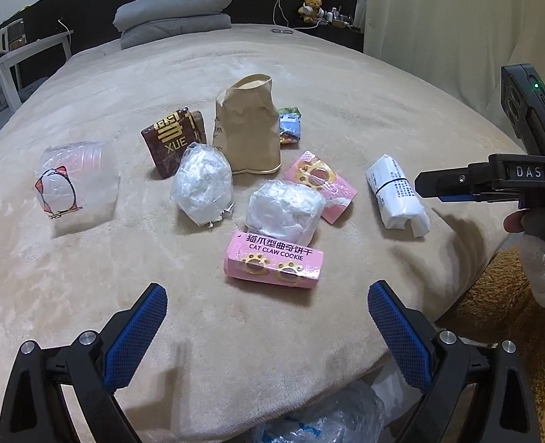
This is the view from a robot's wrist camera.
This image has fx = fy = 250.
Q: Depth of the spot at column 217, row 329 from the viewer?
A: 15.5 cm.
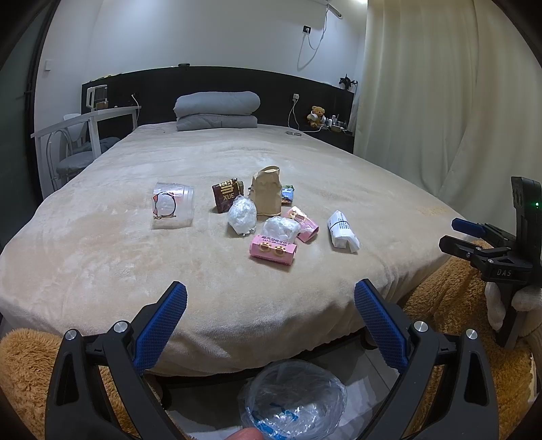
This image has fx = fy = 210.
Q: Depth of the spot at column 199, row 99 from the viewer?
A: 131.3 cm.
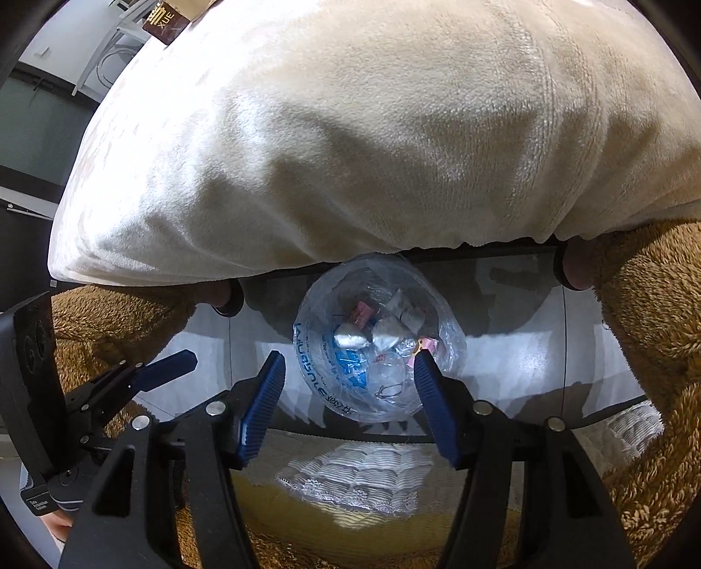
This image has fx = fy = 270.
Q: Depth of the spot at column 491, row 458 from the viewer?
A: 5.3 cm.
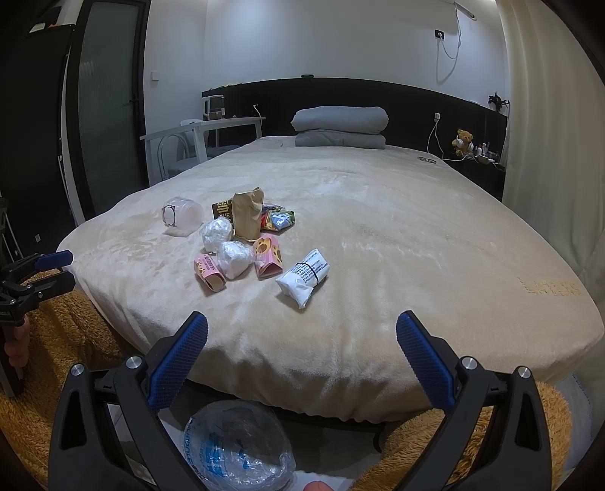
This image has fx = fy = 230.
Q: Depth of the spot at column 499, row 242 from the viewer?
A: 40.1 cm.
